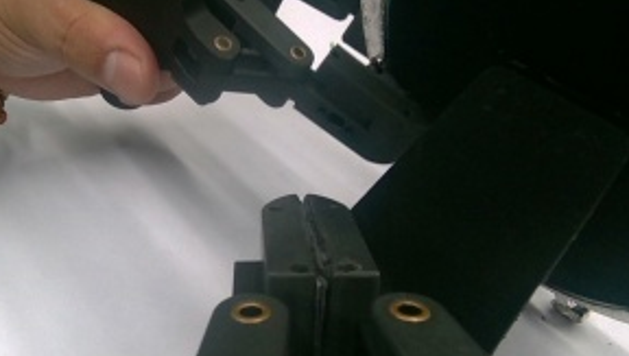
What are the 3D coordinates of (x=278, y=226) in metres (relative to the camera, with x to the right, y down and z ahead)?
(-0.007, 0.009, 0.092)

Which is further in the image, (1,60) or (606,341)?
(606,341)

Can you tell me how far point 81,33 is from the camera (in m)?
0.137

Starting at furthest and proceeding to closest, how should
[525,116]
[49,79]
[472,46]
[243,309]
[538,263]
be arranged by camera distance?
[49,79] > [472,46] > [525,116] > [538,263] > [243,309]

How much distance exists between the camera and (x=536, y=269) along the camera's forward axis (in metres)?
0.089

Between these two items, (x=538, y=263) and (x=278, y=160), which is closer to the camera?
(x=538, y=263)

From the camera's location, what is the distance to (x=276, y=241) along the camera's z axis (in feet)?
0.281

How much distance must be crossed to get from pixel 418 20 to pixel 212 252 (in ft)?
0.392

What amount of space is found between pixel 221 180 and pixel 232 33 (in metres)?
0.111

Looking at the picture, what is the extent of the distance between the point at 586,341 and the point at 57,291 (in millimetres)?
206

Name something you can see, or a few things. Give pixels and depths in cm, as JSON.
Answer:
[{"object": "flat black stand leg", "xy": [499, 206], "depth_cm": 9.9}]

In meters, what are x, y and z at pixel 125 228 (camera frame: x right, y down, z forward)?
(-0.085, 0.022, 0.204)

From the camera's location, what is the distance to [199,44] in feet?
0.408

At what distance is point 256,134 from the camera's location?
0.261 meters

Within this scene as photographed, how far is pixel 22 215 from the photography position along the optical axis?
0.203 m

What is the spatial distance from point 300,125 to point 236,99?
4.4 centimetres

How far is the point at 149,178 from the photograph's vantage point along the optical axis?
9.02 inches

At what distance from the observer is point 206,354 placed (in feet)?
0.188
